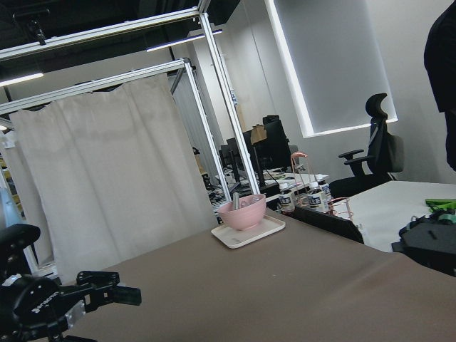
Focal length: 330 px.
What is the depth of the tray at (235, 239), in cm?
127.5
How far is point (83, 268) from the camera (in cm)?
183.8
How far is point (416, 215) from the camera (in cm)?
115.1
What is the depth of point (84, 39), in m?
1.281
